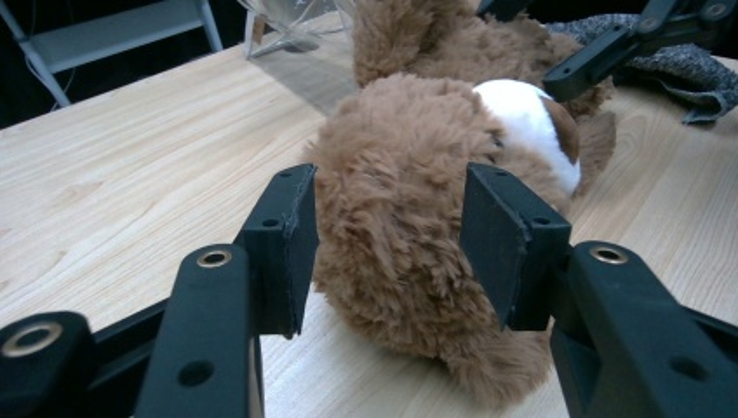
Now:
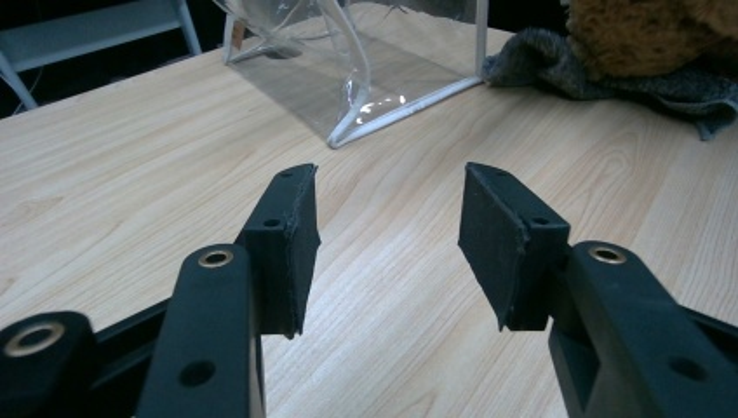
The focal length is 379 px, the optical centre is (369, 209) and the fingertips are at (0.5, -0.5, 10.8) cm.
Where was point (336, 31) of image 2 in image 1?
[350, 25]
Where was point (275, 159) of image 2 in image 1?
[294, 145]
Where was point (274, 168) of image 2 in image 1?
[292, 154]
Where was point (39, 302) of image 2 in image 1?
[87, 271]
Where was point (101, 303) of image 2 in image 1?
[140, 272]
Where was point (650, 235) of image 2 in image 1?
[651, 213]
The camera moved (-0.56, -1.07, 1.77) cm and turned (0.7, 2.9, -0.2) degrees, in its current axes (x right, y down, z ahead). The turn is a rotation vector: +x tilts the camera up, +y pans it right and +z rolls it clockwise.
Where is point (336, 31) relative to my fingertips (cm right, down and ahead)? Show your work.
Same point in image 1: (350, 25)
Lens distortion: small
Without the rotation = (350, 25) rotated by (-0.7, -2.9, 0.2) degrees = (332, 30)
Disparity in x = 332 - 336 = -4 px, too small to triangulate
Depth by eye ≈ 28.8 cm
Right of the camera = (x - centre x) × depth / focal length = (336 - 369) × 28.8 / 379 = -2.5 cm
Down from the camera = (y - centre y) × depth / focal length = (31 - 209) × 28.8 / 379 = -13.5 cm
From the fingertips = (right, down, depth) - fingertips = (-2.5, -13.5, 28.8) - (0.5, -0.5, 10.8) = (-3.0, -13.0, 18.0) cm
Between the fingers? no
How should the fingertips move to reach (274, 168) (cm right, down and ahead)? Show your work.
Same point in image 1: (292, 154)
Lens distortion: small
Without the rotation = (292, 154) rotated by (-0.7, -2.9, 0.2) degrees = (272, 158)
Disparity in y = 158 - 168 = -10 px
Pixels from centre = 158 - 209 = -51 px
Depth = (focal length × move down - pixels from centre × move ahead) / disparity = (379 × (-1.07) - (-51) × 1.77) / (-10) = (-405.53 - (-90.27)) / (-10) = -315.26 / (-10) = 31.5 cm
Right of the camera = (x - centre x) × depth / focal length = (274 - 369) × 31.5 / 379 = -7.9 cm
Down from the camera = (y - centre y) × depth / focal length = (168 - 209) × 31.5 / 379 = -3.4 cm
From the fingertips = (right, down, depth) - fingertips = (-7.9, -3.4, 31.5) - (0.5, -0.5, 10.8) = (-8.4, -2.9, 20.7) cm
Between the fingers? no
